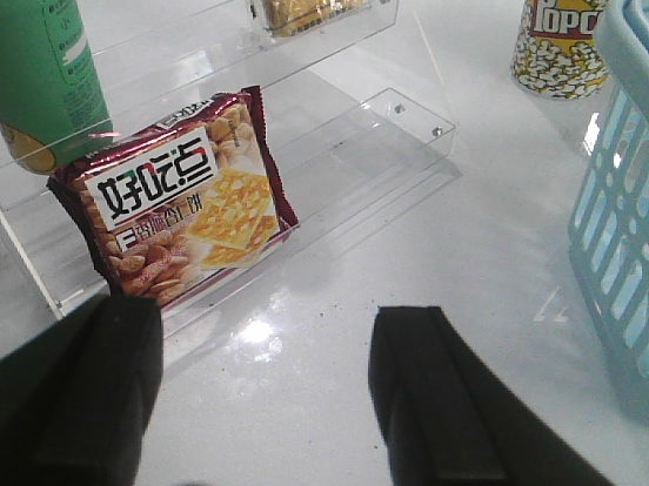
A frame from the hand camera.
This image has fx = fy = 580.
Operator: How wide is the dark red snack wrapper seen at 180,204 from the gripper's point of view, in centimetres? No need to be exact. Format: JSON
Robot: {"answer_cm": 13}
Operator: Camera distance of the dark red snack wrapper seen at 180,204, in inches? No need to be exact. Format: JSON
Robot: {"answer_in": 14}
